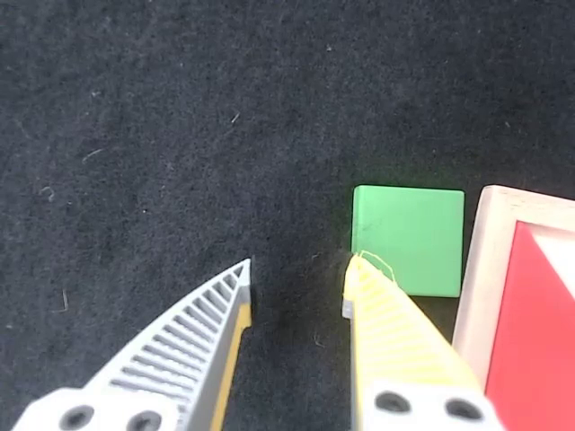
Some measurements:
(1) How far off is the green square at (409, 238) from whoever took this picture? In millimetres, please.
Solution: 132mm
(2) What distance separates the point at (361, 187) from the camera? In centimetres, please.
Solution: 13.3cm
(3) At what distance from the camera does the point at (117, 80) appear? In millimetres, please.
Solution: 138mm
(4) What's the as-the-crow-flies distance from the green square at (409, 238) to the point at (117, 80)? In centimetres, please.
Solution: 11.0cm
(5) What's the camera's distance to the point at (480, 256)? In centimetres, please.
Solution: 13.5cm
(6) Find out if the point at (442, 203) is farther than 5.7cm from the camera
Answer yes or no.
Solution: Yes
